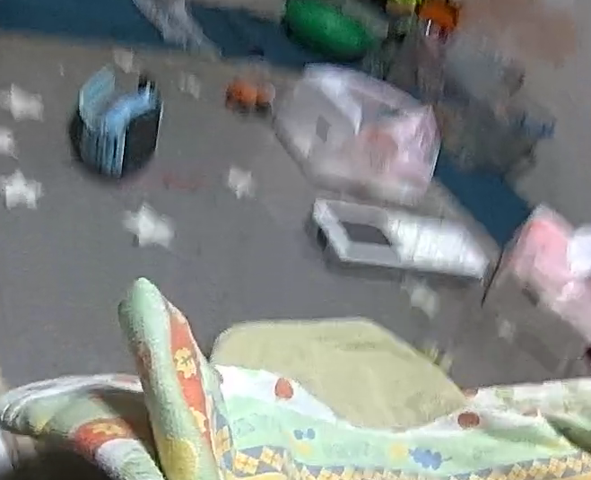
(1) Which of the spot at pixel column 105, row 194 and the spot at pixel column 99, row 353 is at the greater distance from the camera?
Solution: spot at pixel column 105, row 194
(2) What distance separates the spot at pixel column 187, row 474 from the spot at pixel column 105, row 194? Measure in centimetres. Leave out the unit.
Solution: 24.5
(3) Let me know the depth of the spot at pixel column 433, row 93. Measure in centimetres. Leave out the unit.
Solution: 177.5
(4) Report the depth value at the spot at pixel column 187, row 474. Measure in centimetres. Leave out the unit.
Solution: 13.5
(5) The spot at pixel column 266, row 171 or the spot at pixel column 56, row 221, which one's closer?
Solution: spot at pixel column 56, row 221
